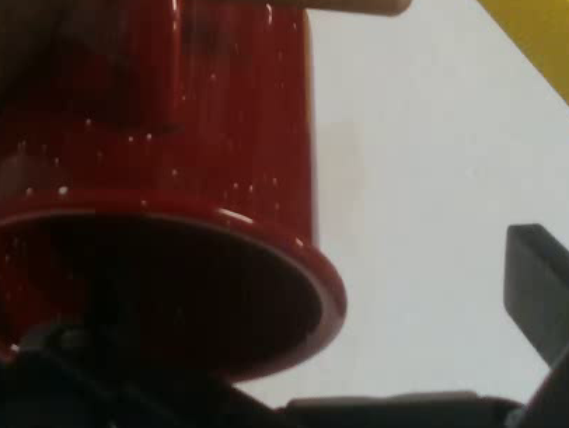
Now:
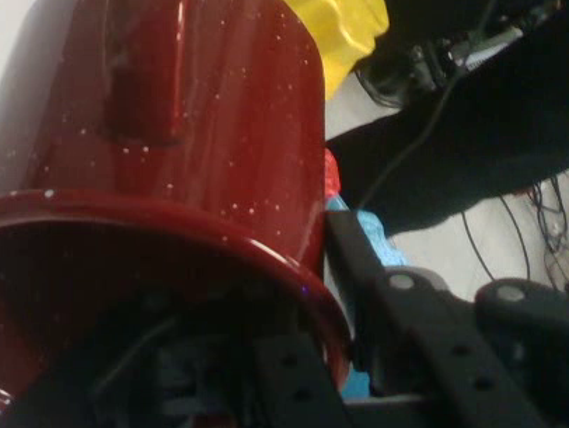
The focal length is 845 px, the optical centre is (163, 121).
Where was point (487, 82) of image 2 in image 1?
out of view
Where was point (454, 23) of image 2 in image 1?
out of view
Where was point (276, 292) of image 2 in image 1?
moved
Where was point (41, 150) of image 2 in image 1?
moved
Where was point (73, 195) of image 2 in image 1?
moved
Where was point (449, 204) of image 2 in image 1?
out of view
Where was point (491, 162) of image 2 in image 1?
out of view
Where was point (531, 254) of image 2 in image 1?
out of view
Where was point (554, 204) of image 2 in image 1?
out of view
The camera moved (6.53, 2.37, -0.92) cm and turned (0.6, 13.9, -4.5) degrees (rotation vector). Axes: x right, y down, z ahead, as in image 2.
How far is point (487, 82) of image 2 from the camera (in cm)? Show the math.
Same point in image 1: out of view, so can't triangulate
Depth: about 95.2 cm
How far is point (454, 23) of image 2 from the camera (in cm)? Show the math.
Same point in image 1: out of view, so can't triangulate
Depth: about 95.9 cm
